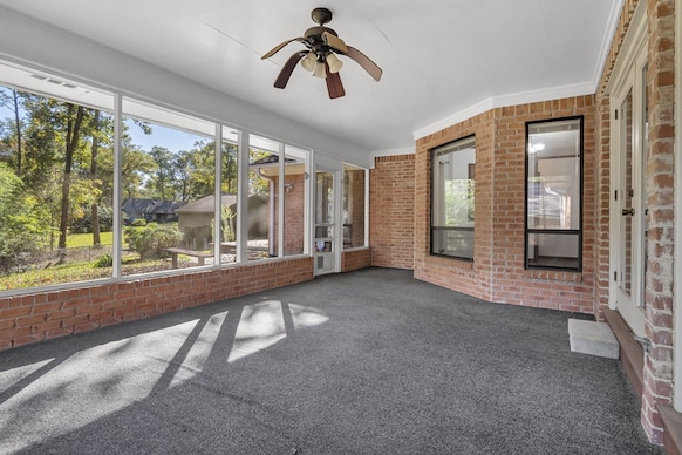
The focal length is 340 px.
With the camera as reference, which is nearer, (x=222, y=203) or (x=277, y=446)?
(x=277, y=446)

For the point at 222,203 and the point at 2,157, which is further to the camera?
the point at 222,203

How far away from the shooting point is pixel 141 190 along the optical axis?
13.2 ft

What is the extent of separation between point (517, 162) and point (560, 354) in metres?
2.67

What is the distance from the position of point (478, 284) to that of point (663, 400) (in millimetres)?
3339

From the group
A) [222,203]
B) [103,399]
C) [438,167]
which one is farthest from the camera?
[438,167]

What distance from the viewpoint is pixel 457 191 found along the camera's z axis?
5.89m

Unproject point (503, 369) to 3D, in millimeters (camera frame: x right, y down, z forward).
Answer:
(1251, 1094, 2627)

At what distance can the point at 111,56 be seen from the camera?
3.61 metres

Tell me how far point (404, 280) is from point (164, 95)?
15.7ft

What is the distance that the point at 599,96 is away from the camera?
3929 mm

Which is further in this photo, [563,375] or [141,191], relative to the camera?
[141,191]

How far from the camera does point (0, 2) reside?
2.84 m

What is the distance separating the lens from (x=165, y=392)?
7.52 feet

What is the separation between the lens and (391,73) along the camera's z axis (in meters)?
4.03

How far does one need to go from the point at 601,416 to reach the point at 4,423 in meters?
3.40

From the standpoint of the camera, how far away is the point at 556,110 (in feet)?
14.4

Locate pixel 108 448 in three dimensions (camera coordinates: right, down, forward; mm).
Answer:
(-1157, 1099, 1738)

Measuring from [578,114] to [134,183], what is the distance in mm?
5530

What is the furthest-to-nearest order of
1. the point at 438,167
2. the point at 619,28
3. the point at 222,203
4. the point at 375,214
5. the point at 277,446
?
the point at 375,214 > the point at 438,167 > the point at 222,203 > the point at 619,28 > the point at 277,446

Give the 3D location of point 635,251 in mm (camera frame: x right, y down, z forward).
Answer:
(2469, 200, 2817)

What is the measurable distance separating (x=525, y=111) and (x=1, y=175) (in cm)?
584

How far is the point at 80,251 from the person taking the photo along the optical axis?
355 cm
